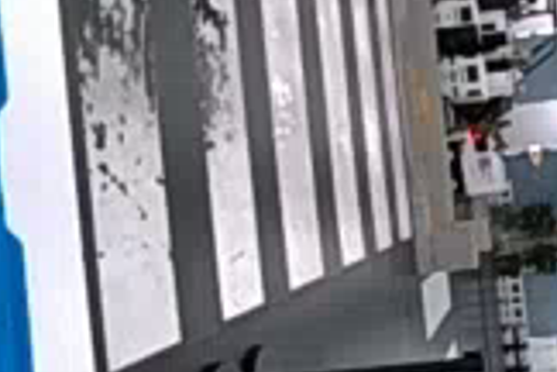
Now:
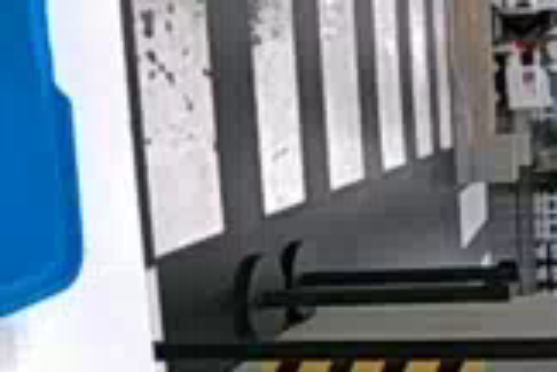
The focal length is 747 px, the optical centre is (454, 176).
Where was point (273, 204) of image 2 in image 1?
[231, 309]
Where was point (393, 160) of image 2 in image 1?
[352, 255]
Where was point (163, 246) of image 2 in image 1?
[117, 361]
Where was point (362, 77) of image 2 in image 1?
[318, 175]
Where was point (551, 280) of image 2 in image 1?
[520, 366]
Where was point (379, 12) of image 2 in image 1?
[333, 109]
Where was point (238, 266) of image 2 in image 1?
out of view
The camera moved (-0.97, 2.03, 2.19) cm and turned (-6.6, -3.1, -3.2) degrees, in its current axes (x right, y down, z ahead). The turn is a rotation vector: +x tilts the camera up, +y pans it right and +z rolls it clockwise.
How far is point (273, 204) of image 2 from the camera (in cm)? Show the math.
In image 1: (231, 309)
Lens distortion: small
Without the rotation = (231, 309) rotated by (6.6, 3.1, 3.2) degrees = (272, 209)
Disparity in y = 209 - 204 = 5 px, too small to triangulate
Depth by eye ≈ 280.2 cm
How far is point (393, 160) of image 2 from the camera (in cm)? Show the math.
In image 1: (352, 255)
Lens distortion: small
Without the rotation = (352, 255) rotated by (6.6, 3.1, 3.2) degrees = (392, 164)
Disparity in y = 164 - 160 = 4 px, too small to triangulate
Depth by eye ≈ 460.2 cm
